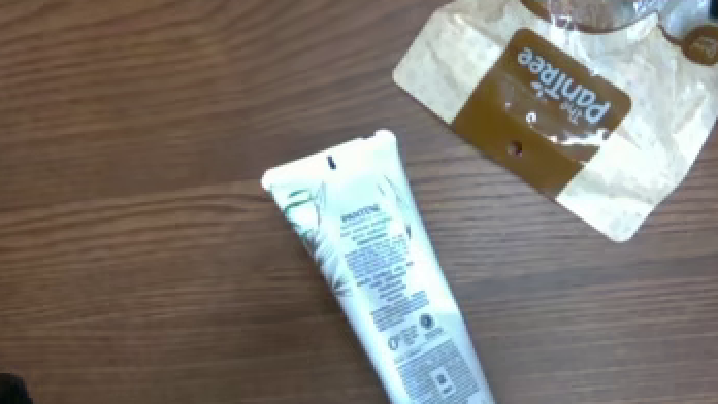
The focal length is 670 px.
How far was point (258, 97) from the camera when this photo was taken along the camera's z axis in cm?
38.4

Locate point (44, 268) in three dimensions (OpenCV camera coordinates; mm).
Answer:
(-182, 39, 394)

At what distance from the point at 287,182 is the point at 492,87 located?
123 millimetres

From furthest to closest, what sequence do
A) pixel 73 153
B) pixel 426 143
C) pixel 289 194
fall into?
pixel 73 153, pixel 426 143, pixel 289 194

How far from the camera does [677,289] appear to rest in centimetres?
35.2

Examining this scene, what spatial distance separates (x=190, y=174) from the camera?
38.6cm

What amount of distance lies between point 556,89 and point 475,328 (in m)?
0.136

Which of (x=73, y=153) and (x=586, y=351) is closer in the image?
(x=586, y=351)

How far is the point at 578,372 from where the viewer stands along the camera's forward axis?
1.166 ft

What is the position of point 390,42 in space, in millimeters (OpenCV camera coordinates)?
(18, -91, 377)

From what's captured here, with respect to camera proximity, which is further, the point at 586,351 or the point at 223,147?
the point at 223,147

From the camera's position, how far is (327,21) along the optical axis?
382 millimetres

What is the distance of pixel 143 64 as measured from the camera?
39.4cm

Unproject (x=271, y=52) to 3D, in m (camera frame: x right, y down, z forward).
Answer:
(-0.050, -0.086, 0.385)

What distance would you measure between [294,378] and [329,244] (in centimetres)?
8.9

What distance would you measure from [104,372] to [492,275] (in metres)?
0.225

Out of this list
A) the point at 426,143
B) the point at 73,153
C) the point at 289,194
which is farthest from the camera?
the point at 73,153

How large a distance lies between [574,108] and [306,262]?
6.66 inches

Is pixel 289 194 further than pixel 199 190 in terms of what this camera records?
No

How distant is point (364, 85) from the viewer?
37.8cm

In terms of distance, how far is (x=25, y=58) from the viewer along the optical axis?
40.3cm

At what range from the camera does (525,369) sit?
1.177 ft

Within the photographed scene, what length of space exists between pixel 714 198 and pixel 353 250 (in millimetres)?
195
